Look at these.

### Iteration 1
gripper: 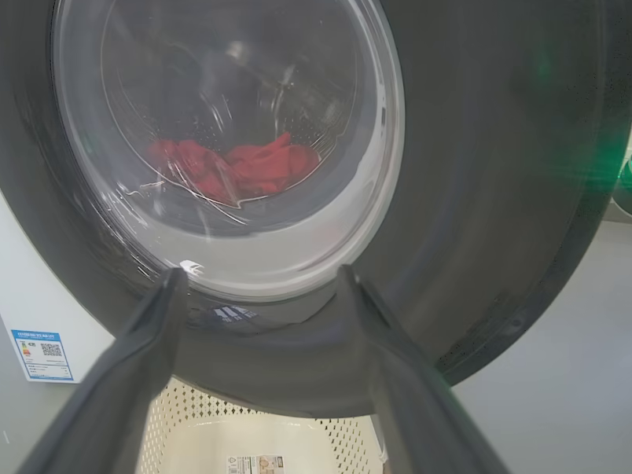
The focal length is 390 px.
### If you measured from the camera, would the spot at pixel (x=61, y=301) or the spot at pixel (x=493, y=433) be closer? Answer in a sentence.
Of the spot at pixel (x=61, y=301) and the spot at pixel (x=493, y=433), the one in front from the camera's view is the spot at pixel (x=61, y=301).


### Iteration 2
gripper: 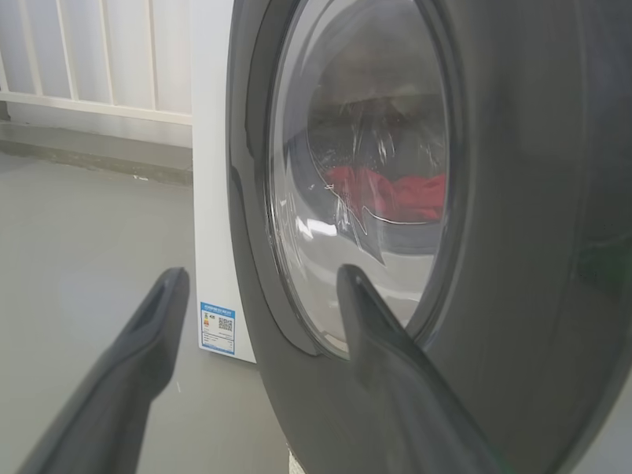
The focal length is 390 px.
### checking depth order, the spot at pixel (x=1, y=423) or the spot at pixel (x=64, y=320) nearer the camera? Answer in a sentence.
Between the spot at pixel (x=1, y=423) and the spot at pixel (x=64, y=320), the one closer to the camera is the spot at pixel (x=1, y=423).

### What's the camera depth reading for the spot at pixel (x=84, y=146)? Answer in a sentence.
The spot at pixel (x=84, y=146) has a depth from the camera of 47.8 inches.


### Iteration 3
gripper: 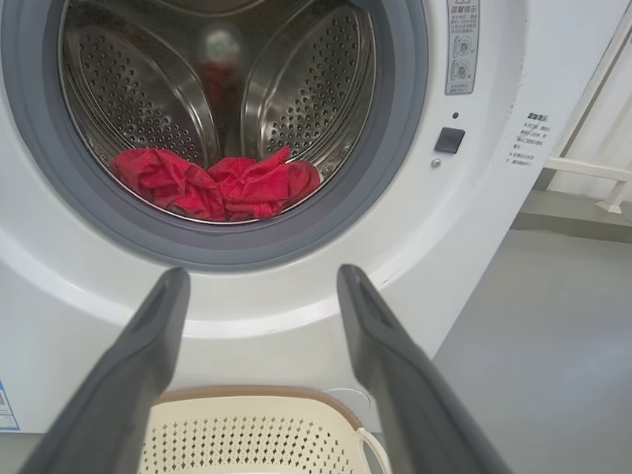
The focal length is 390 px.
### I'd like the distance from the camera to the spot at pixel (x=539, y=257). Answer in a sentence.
The distance from the camera to the spot at pixel (x=539, y=257) is 54.2 inches.

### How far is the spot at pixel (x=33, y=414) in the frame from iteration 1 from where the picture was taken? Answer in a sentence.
Measured from the camera, the spot at pixel (x=33, y=414) in the frame from iteration 1 is 18.2 inches away.

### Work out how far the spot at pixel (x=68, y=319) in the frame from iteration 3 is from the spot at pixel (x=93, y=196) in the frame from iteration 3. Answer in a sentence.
As the crow flies, the spot at pixel (x=68, y=319) in the frame from iteration 3 to the spot at pixel (x=93, y=196) in the frame from iteration 3 is 5.2 inches.

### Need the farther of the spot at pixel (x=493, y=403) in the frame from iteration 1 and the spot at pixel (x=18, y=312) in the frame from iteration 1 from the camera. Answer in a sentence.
Ranking the spot at pixel (x=493, y=403) in the frame from iteration 1 and the spot at pixel (x=18, y=312) in the frame from iteration 1 by depth, the farther comes out as the spot at pixel (x=493, y=403) in the frame from iteration 1.

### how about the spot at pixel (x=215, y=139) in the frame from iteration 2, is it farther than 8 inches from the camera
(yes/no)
Yes.

